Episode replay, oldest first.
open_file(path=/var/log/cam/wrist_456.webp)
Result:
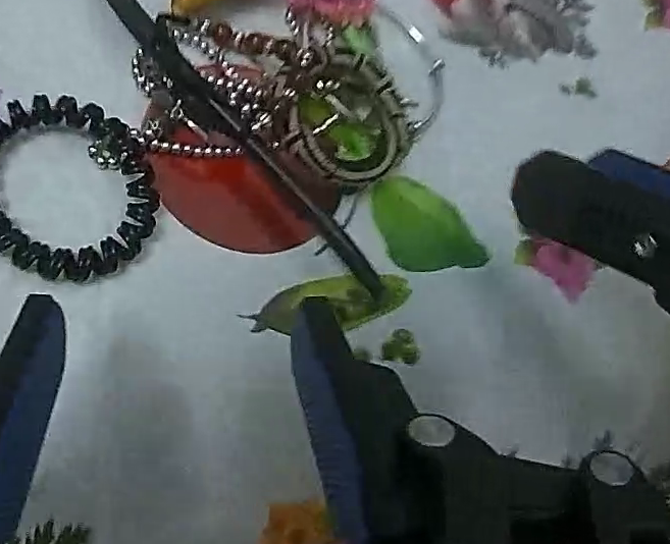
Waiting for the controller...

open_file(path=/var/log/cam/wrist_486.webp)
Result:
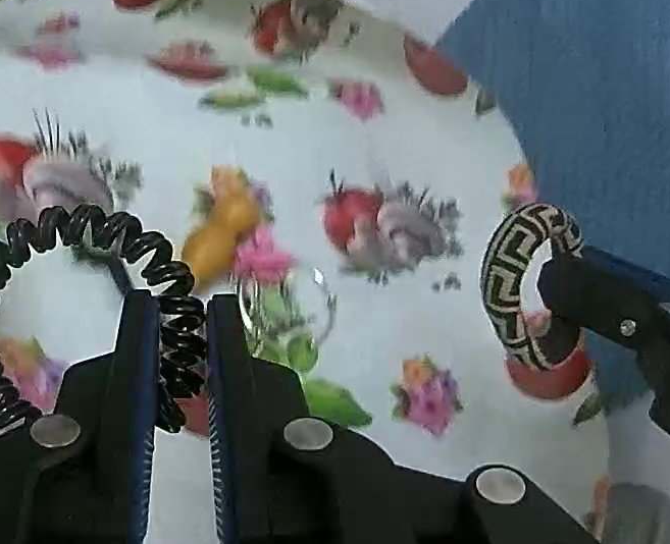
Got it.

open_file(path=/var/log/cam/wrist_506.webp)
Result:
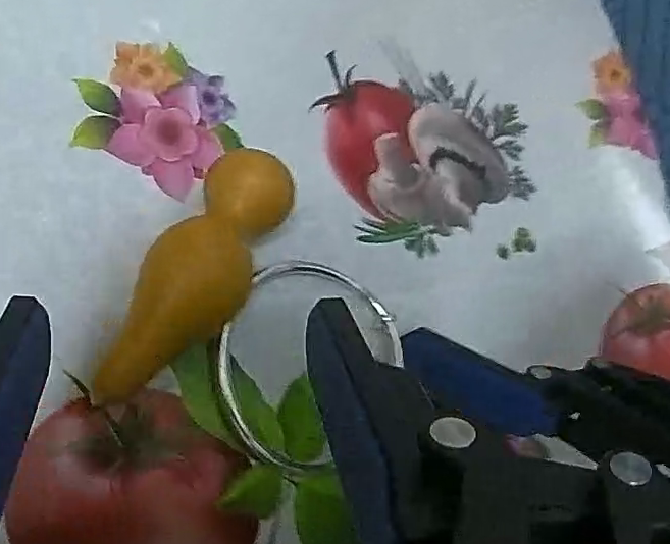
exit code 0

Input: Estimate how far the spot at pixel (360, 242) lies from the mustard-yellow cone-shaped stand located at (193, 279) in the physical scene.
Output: About 0.083 m.
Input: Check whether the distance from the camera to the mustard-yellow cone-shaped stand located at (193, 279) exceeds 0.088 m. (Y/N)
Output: Y.
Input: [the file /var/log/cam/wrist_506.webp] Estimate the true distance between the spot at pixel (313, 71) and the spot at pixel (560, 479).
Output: About 0.195 m.
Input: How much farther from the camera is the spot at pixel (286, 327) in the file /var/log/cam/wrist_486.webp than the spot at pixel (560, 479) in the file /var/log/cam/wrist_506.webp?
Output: 0.295 m.
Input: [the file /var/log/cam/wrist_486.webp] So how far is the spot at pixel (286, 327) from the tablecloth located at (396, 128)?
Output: About 0.217 m.
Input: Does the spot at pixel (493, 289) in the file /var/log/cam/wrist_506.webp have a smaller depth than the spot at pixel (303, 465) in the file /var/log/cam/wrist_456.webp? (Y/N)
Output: N.
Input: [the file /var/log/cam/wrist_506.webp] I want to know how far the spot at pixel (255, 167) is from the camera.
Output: About 0.184 m.
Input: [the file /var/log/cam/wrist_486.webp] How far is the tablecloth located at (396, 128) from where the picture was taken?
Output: About 0.512 m.
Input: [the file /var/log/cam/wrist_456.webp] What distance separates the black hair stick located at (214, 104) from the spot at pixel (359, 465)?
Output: About 0.137 m.
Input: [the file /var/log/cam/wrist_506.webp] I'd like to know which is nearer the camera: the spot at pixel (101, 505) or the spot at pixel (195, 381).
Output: The spot at pixel (101, 505).
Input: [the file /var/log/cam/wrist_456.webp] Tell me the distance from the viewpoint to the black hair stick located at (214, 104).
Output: About 0.188 m.
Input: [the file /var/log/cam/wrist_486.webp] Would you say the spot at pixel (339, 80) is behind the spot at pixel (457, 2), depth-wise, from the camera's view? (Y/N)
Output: N.
